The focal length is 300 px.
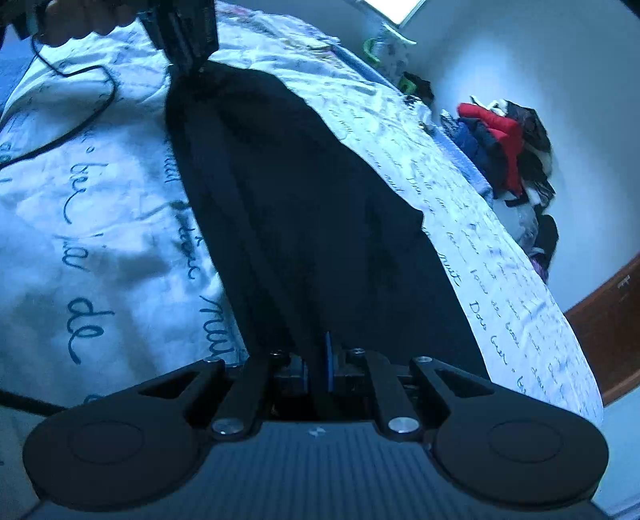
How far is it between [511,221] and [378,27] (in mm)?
1818

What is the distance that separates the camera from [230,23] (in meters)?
0.464

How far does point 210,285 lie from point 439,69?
312.9cm

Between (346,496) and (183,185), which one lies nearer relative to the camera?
(346,496)

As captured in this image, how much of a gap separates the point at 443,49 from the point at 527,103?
3.369ft

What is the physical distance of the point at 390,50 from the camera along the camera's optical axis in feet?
6.203

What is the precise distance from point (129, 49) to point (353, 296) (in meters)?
0.367

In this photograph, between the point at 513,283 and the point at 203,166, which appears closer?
the point at 203,166

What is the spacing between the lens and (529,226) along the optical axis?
5.254ft

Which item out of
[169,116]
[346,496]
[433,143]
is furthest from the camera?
[433,143]

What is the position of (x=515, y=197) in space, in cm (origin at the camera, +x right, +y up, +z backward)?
(132.2, 47.9, -164.7)

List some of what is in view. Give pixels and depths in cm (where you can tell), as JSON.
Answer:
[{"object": "long strip", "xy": [304, 200], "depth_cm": 19.8}, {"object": "black cable", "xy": [84, 125]}]

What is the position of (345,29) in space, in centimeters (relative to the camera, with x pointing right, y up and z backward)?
(22.3, 191.4, -182.3)

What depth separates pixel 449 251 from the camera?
322 millimetres

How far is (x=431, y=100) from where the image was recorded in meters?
2.392

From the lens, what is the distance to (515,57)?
1679mm

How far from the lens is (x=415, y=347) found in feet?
0.603

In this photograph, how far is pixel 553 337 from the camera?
0.412 meters
